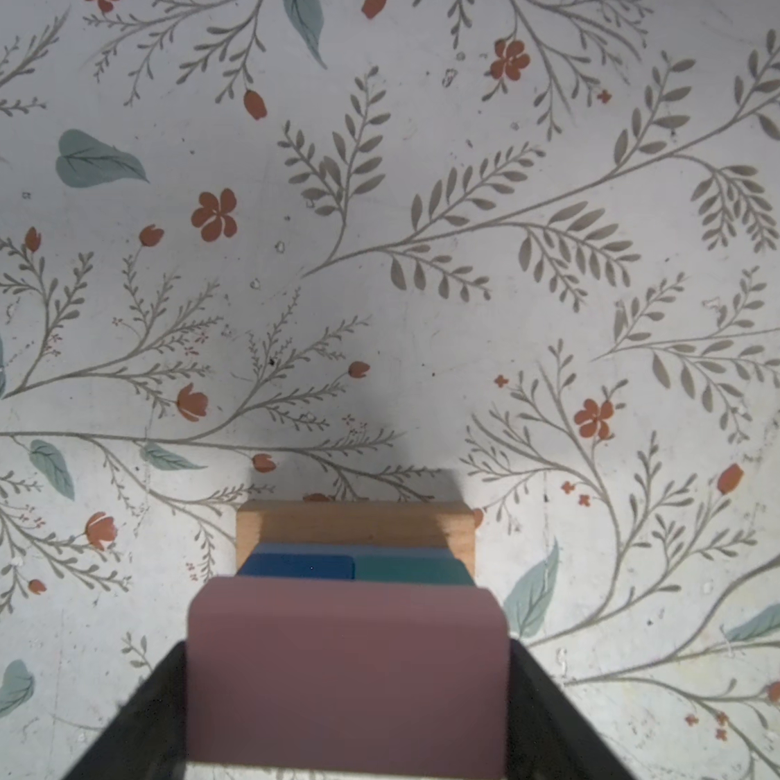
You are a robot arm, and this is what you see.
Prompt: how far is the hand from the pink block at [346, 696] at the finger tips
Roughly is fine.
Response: 9 millimetres

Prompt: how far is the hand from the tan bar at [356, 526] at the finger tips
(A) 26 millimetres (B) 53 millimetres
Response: B

